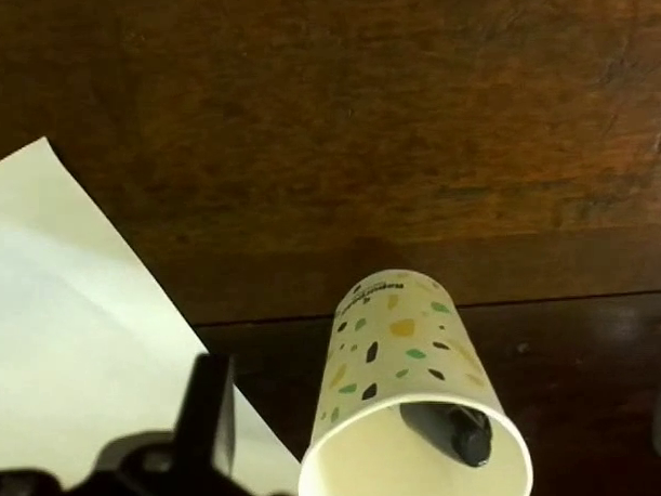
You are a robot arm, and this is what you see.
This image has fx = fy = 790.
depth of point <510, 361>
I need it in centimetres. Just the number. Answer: 41.8
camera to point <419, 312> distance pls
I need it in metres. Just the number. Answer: 0.347
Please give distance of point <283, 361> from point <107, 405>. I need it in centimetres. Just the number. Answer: 10.4
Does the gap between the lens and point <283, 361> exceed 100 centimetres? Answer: Nope.
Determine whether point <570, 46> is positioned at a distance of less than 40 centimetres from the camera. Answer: Yep.
